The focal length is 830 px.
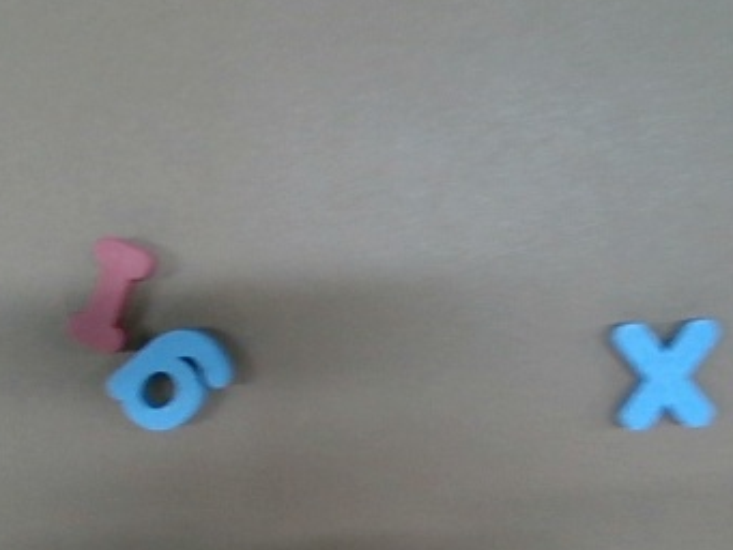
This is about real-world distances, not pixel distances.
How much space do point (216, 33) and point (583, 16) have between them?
0.339ft

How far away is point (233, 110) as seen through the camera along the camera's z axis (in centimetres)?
24.4

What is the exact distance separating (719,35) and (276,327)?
15.1 cm

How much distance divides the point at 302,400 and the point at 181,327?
0.04m

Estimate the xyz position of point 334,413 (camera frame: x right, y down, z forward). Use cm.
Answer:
(-1.0, 4.2, 24.7)

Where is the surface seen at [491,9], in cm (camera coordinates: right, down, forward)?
(3.5, -7.4, 24.2)

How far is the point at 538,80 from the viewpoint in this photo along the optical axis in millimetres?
243

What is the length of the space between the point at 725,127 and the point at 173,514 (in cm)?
19.9

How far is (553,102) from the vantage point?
0.24 metres

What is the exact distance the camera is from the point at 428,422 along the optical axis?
247 millimetres

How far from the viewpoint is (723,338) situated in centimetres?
24.5

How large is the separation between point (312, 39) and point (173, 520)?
0.486 ft

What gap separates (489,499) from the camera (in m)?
0.25

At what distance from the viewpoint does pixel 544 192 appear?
244 millimetres

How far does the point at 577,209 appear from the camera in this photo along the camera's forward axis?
9.62 inches

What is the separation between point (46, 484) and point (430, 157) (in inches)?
5.98

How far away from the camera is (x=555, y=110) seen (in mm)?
243

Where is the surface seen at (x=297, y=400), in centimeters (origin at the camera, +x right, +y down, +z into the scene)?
(-2.1, 3.8, 24.7)
